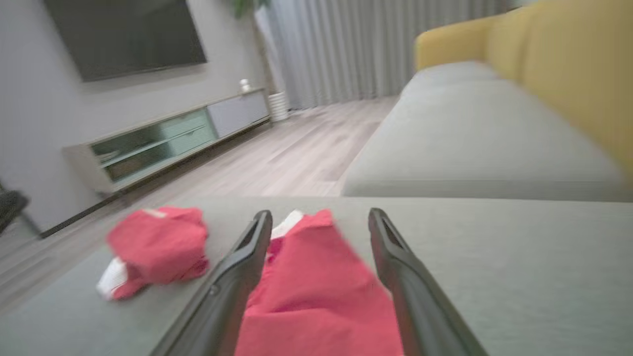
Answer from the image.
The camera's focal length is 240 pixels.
what is distance of pixel (321, 229) to the camera
Answer:
0.21 meters
Is it the case that pixel (383, 307) is closer to the camera than pixel (231, 24)? Return a boolean.
Answer:
True
Depth to pixel (393, 82), please.
Answer:
3.25 meters
What's the range from the camera to pixel (322, 172)?
Answer:
1.52 meters
How much is the distance from pixel (322, 172) to pixel (393, 82)?
Answer:
2.43 meters
In the actual world, pixel (321, 229) is how far from pixel (383, 307)?
Answer:
0.08 meters
Is distance camera to pixel (389, 98) smaller than 1.3 meters? Return a boolean.
Answer:
False
What's the depth of pixel (328, 66) in this frame?
Answer:
3.48 meters
